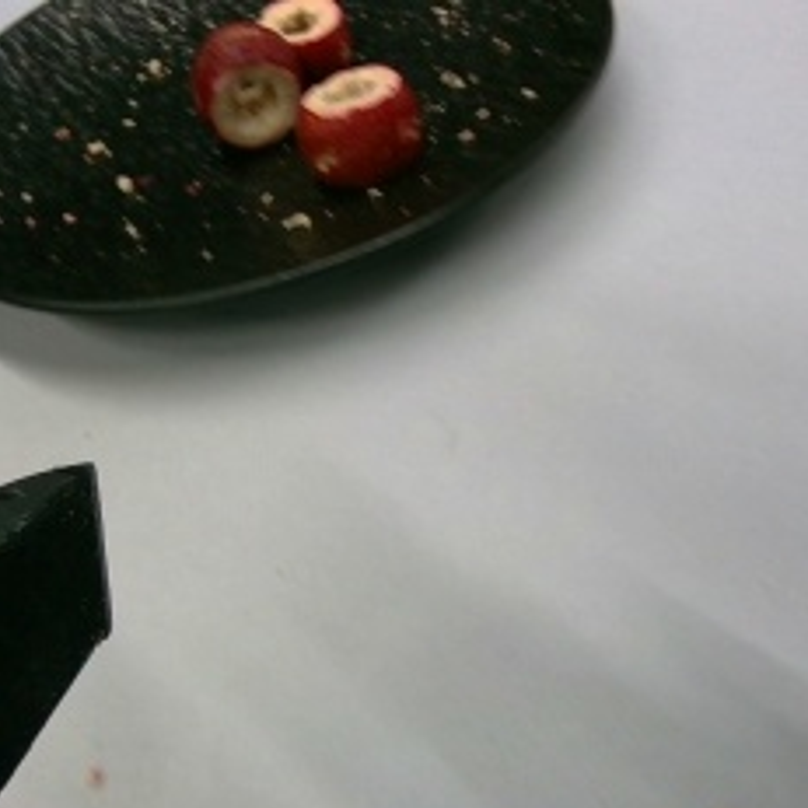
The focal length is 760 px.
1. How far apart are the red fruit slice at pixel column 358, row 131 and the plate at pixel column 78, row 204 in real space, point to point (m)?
0.085 meters or so.
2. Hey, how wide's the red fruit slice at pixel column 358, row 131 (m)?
Roughly 0.028 meters.
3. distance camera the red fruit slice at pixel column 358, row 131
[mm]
Maybe 176 millimeters.
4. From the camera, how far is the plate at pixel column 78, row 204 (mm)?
208 millimeters.
